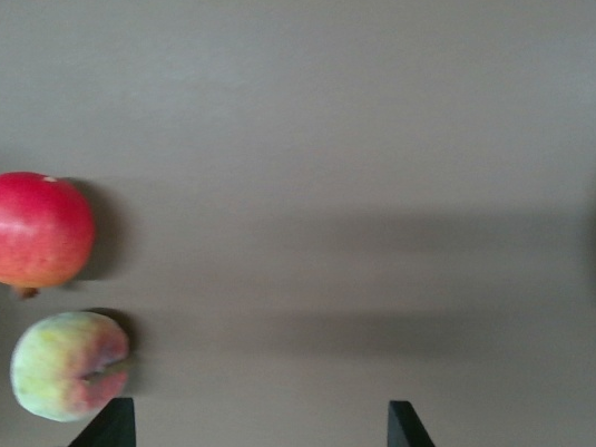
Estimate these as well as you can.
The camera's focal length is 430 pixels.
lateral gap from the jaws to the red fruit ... Left 0.15 meters.
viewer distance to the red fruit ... 0.26 meters.
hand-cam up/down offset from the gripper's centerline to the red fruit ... Up 0.06 meters.
